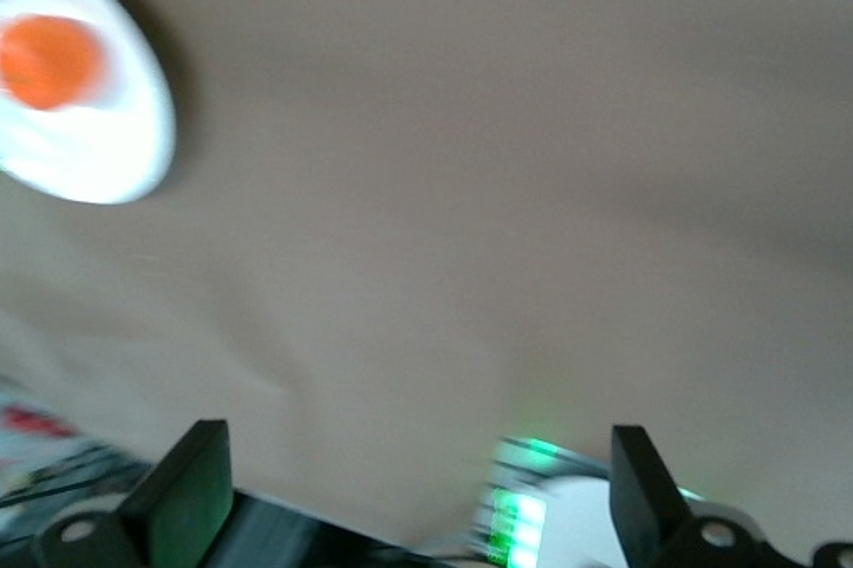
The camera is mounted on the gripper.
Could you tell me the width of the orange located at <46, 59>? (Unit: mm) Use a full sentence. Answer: The real width of the orange located at <46, 59> is roughly 78 millimetres.
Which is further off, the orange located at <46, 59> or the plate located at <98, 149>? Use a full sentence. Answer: When the orange located at <46, 59> and the plate located at <98, 149> are compared by camera distance, the farther is the plate.
